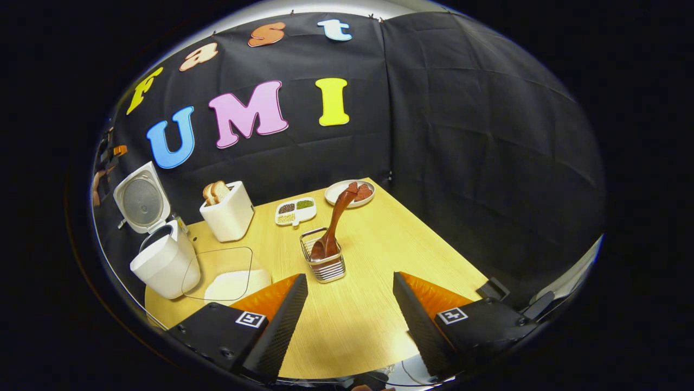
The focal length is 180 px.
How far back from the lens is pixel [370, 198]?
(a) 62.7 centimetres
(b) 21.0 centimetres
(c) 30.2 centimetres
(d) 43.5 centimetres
a
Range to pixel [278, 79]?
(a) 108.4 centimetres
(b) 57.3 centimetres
b
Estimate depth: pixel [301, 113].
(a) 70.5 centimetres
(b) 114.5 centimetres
a
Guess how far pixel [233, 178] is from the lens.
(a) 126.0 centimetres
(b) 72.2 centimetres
b
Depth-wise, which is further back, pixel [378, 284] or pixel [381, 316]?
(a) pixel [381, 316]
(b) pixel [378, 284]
b
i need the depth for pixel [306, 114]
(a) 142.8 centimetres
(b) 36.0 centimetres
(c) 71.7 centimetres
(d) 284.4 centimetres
c
